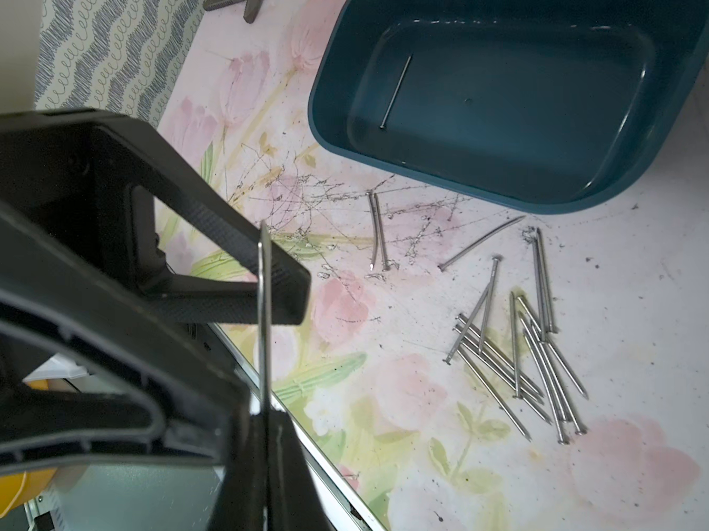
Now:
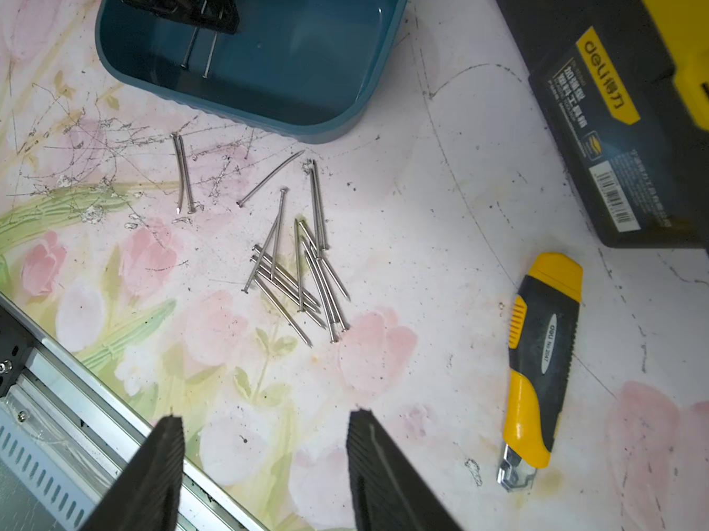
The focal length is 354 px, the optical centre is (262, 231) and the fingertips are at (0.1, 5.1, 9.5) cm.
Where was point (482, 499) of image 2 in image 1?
out of view
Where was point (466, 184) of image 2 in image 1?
out of view
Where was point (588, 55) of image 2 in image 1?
out of view
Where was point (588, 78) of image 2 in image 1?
out of view
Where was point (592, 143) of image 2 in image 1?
out of view
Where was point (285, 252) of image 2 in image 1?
[497, 327]
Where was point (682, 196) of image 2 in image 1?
out of view
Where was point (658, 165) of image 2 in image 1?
out of view
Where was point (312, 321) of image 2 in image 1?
[531, 411]
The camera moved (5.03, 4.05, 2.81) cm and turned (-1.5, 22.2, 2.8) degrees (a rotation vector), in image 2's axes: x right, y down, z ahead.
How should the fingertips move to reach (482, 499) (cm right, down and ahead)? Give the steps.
In image 1: out of view, so can't triangulate
Depth by eye ~ 25.7 cm
Right of the camera ~ 16.0 cm
Down from the camera ~ 18.2 cm
From the fingertips = (right, down, depth) - fingertips = (16.0, 18.2, 25.7) - (0.1, 5.1, 9.5) = (15.9, 13.1, 16.2) cm
Between the fingers? no
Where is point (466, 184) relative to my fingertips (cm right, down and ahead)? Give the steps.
In image 1: out of view, so can't triangulate
Depth by eye ~ 27.7 cm
Right of the camera ~ 16.0 cm
Down from the camera ~ -3.4 cm
From the fingertips = (right, down, depth) - fingertips = (16.0, -3.4, 27.7) - (0.1, 5.1, 9.5) = (15.9, -8.5, 18.2) cm
Between the fingers? no
